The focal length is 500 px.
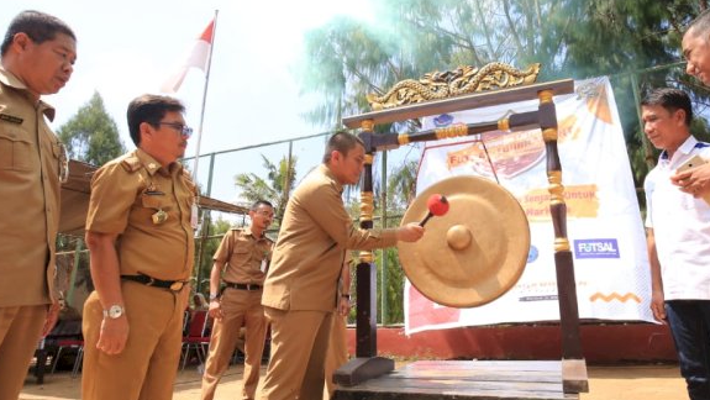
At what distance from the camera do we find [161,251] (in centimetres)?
227

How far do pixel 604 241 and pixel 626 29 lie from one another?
4578 millimetres

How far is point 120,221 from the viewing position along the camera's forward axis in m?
2.19

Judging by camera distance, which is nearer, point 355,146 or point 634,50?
point 355,146

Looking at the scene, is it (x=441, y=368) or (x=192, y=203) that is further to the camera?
(x=441, y=368)

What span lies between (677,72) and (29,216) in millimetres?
8621

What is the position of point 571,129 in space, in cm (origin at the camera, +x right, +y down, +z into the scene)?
(266, -87, 596)

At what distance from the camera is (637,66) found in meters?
7.61

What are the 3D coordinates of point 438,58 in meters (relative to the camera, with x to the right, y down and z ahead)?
(1.92, -3.20, 11.20)

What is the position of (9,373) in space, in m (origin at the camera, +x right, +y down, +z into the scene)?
(-1.16, 0.58, 1.81)

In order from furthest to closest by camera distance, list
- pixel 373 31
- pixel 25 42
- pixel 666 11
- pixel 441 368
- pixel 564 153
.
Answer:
pixel 373 31
pixel 666 11
pixel 564 153
pixel 441 368
pixel 25 42

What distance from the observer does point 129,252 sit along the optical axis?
2224 mm

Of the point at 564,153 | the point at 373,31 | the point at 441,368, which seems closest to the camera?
the point at 441,368

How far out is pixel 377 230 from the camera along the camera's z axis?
10.0ft

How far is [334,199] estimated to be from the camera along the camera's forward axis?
2926 millimetres

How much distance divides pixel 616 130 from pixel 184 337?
6.71 m

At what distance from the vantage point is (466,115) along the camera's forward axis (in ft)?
21.5

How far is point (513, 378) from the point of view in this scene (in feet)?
8.90

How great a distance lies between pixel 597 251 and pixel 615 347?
1385 mm

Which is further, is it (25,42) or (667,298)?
(667,298)

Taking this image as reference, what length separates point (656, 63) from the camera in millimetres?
7704

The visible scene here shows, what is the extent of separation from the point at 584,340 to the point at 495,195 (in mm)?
3700

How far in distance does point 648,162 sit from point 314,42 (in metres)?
8.19
